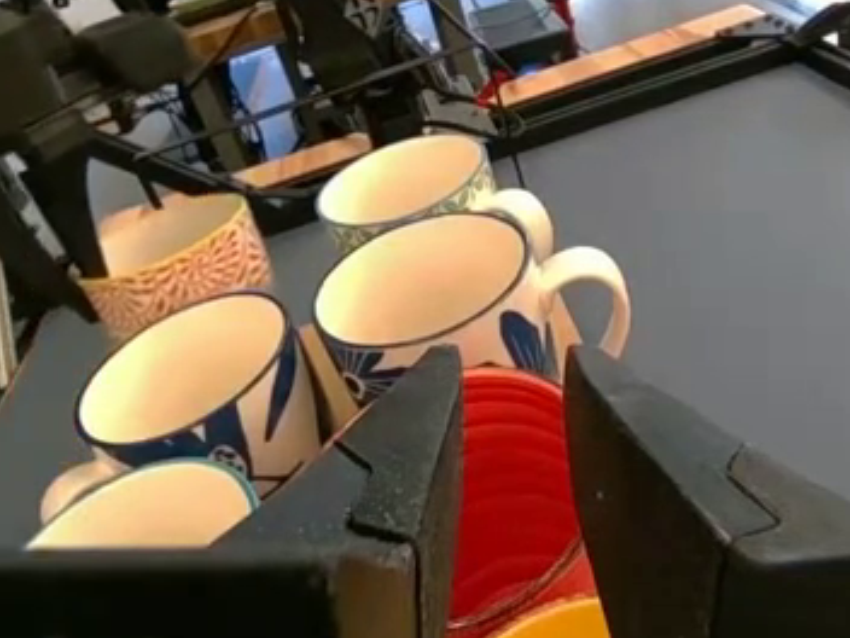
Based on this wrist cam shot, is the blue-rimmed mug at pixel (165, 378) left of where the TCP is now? Yes.
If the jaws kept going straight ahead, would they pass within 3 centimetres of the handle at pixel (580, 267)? No.
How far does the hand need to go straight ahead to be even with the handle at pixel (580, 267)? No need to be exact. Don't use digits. Eighteen centimetres.
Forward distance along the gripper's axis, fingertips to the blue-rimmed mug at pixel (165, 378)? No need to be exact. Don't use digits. Seventeen centimetres.
